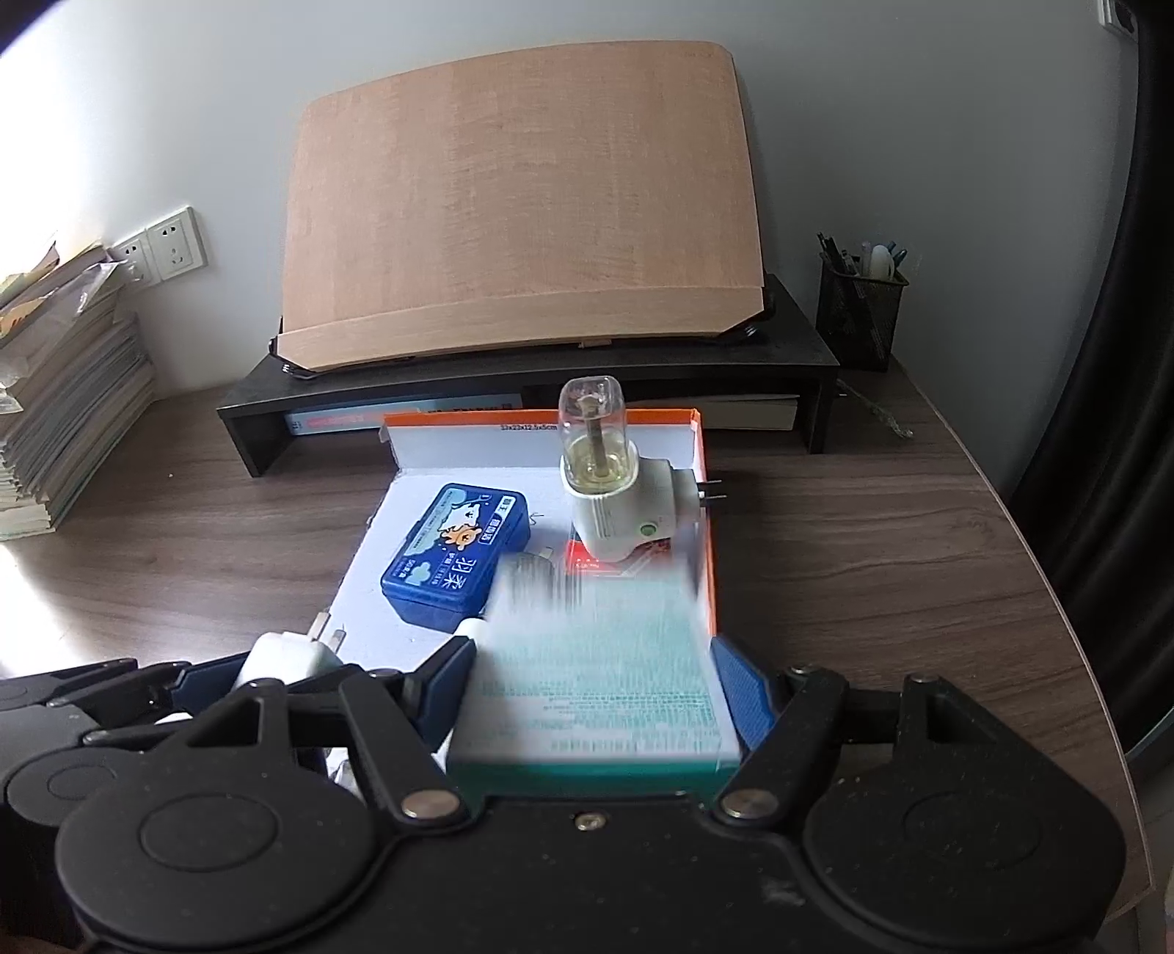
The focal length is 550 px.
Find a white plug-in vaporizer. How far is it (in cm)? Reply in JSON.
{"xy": [629, 498], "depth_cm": 26.2}
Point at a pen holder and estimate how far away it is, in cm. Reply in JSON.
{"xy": [858, 310], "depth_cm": 44.7}
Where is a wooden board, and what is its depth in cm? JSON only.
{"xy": [552, 194], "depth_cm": 36.5}
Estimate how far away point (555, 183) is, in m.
0.363
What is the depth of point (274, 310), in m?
0.549
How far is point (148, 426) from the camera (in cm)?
55.6
